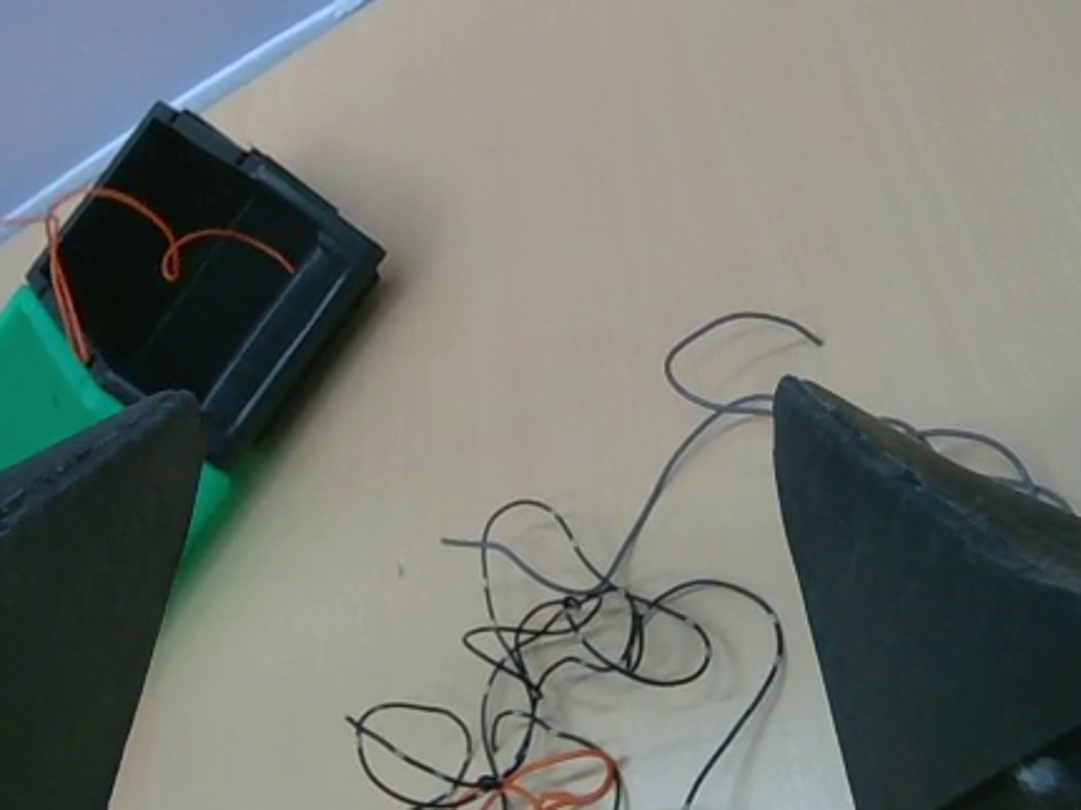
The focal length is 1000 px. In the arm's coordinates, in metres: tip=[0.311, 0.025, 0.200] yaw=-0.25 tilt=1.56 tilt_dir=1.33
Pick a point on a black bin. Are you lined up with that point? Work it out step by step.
Black bin: at (249, 347)
Where the gripper would land if lowered vertically: (890, 694)
Error right in the image ≈ -0.223 m
Error up in the image ≈ 0.171 m
Image right, in the arm's axes = (cos(yaw), sin(yaw)) = (cos(-0.25), sin(-0.25)) = (0.969, -0.247)
Image up, in the arm's axes = (-sin(yaw), cos(yaw)) = (0.247, 0.969)
Move = error right × image right + error up × image up = -0.223 × (0.969, -0.247) + 0.171 × (0.247, 0.969) = (-0.174, 0.221) m
New position = tip + move = (0.311, 0.025) + (-0.174, 0.221) = (0.137, 0.246) m
Length of the move = √((-0.174)² + 0.221²) = 0.281 m
Lined up (within 0.02 m)? 0.281 ≥ 0.02, so no
